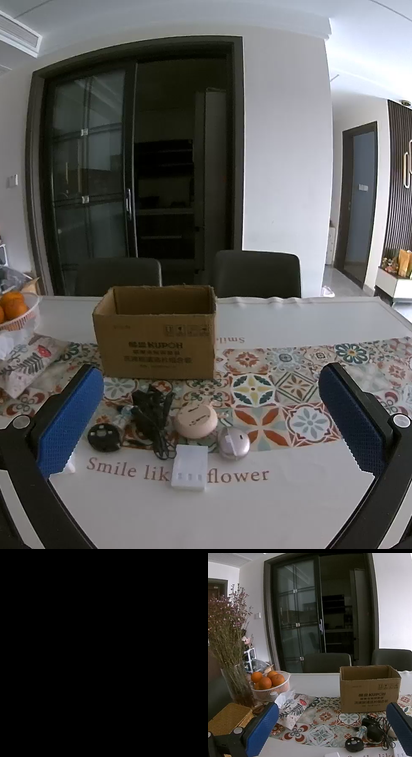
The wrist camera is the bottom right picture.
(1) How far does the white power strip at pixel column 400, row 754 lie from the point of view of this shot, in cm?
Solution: Approx. 21.3 cm
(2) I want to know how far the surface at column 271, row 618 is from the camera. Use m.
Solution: Approx. 1.873 m
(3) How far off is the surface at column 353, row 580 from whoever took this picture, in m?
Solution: Approx. 1.569 m
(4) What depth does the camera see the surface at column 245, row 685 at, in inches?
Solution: Approx. 21.2 in
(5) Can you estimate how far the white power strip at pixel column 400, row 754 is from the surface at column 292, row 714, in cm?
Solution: Approx. 39.6 cm
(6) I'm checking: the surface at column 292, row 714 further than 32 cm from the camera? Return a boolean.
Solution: True
